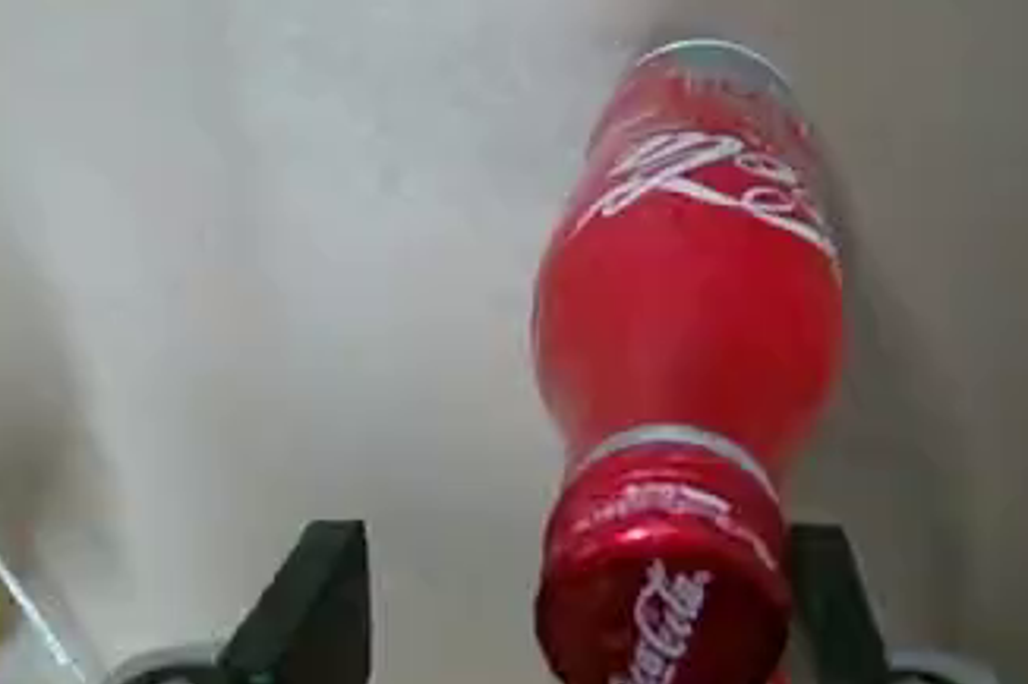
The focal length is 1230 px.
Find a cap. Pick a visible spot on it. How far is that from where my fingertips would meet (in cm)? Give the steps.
Where the fingertips would meet: pixel (580, 581), depth ~ 15.6 cm
Cap: pixel (663, 606), depth ~ 13.1 cm
Ahead = object depth - fingertip depth = 13.1 - 15.6 = -2.5 cm
Right of the fingertips ~ 1.0 cm
Down from the fingertips ~ -0.5 cm
Straight-line distance = sqrt(ahead**2 + right**2 + down**2) = sqrt((-2.5)**2 + 1.0**2 + (-0.5)**2) = 2.7 cm
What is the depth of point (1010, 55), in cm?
29.2
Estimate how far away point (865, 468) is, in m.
0.331
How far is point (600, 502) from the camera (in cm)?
13.5
